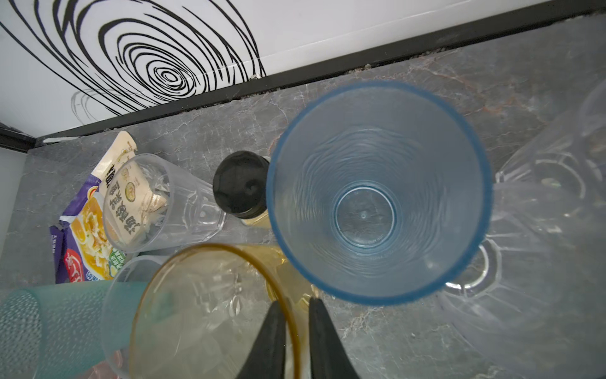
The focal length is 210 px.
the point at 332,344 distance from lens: 7 cm
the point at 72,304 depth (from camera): 18 cm
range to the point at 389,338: 19 cm
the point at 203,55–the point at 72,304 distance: 29 cm
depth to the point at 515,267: 17 cm
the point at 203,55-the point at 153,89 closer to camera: the point at 203,55
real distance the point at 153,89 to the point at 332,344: 41 cm
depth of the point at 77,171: 37 cm
